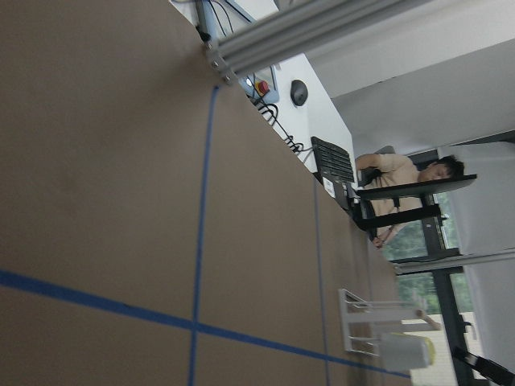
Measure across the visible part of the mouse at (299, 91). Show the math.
Actual span ≈ 8.4 cm
Opposite edges: (299, 80), (299, 105)
Apparent span = 105 − 80 = 25 px
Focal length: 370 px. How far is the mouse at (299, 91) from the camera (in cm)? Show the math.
Distance from the camera = focal length × actual span ÷ apparent span = 370 × 8.4 ÷ 25 = 124.3 cm
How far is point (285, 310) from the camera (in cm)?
61.8
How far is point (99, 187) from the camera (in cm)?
34.8
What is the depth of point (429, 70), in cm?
224.1
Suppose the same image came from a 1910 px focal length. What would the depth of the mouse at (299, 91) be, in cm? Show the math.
Distance from the camera = focal length × actual span ÷ apparent span = 1910 × 8.4 ÷ 25 = 641.8 cm
